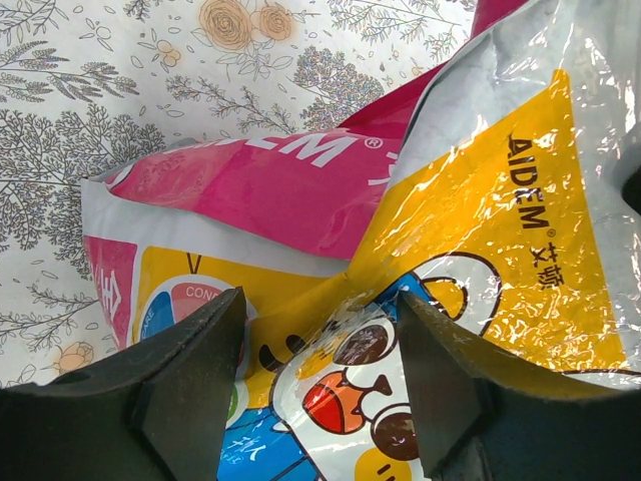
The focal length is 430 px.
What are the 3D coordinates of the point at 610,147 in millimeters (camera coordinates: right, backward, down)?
(82, -120, -26)

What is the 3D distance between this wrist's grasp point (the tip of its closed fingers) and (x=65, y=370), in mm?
193

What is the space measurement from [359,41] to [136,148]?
0.706 ft

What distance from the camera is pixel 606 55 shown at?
0.112 meters

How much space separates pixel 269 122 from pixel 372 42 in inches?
5.28

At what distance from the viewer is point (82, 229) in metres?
0.260

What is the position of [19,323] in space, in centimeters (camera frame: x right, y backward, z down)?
(-17.1, -24.4, 4.7)

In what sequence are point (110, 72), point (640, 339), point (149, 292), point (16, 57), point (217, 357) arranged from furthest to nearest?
point (110, 72), point (16, 57), point (149, 292), point (640, 339), point (217, 357)

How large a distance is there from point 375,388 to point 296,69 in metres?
0.270

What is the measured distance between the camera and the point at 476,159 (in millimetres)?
115

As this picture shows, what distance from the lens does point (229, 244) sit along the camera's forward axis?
15.0cm

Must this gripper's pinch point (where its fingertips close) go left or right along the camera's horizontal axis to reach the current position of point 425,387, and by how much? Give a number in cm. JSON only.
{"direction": "right", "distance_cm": 2.7}

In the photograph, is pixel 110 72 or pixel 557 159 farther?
pixel 110 72

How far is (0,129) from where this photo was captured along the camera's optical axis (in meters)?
0.244

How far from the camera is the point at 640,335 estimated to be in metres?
0.133

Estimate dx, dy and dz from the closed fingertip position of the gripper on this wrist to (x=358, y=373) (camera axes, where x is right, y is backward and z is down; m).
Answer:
(0.014, -0.005, 0.027)

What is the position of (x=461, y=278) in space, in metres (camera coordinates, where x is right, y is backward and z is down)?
(0.044, -0.135, 0.012)

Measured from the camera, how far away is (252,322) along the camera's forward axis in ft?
0.449

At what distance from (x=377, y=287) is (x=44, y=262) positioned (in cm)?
22.1

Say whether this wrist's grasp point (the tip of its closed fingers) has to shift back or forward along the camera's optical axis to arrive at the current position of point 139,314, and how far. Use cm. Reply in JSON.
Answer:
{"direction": "forward", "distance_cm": 2.9}

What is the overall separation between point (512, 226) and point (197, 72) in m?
0.253

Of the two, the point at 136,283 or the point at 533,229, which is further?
the point at 136,283

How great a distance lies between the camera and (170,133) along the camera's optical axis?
0.292 m

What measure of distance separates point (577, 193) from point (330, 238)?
2.90 inches

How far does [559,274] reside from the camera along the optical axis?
0.133 m

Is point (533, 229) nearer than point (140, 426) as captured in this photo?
No

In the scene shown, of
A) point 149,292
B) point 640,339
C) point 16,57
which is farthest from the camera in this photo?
point 16,57
